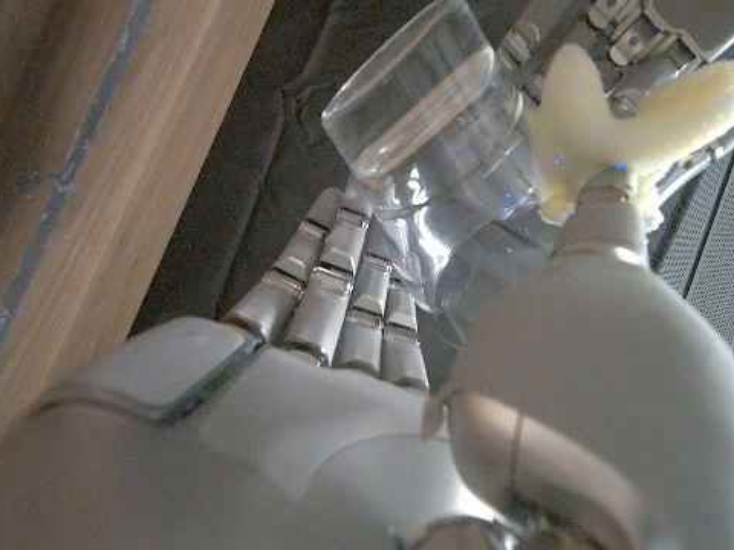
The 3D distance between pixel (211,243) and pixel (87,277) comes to 0.189 metres.
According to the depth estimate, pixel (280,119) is 0.488 metres from the camera.
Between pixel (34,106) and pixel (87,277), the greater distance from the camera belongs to pixel (87,277).
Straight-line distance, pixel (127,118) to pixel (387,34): 0.404 metres.
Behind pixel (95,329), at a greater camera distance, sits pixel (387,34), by 0.171 metres.
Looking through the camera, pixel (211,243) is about 0.474 metres away.
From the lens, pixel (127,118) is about 0.253 metres away.
